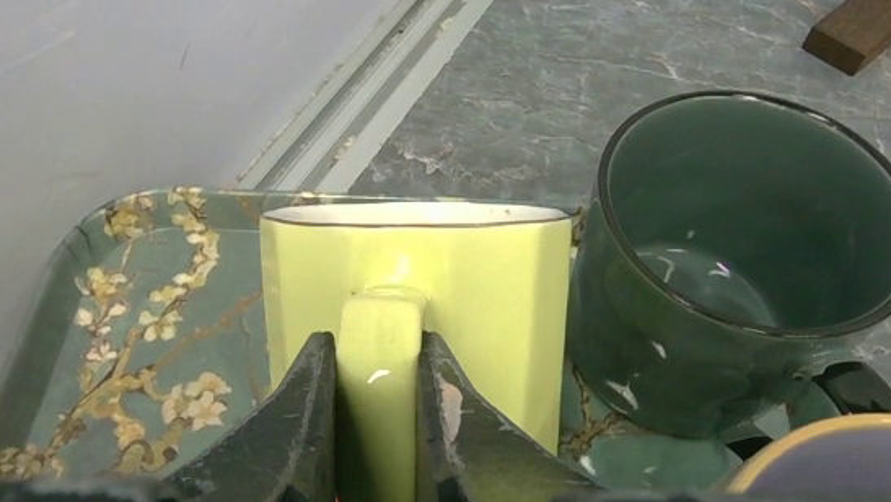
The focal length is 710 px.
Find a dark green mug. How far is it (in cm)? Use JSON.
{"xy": [750, 259], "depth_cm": 26.7}
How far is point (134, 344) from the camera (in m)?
0.29
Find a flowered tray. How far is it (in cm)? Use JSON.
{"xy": [136, 374], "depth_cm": 28.0}
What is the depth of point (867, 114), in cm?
33.7
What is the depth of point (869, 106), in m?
0.34
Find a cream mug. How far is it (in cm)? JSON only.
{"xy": [390, 269], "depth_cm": 15.1}
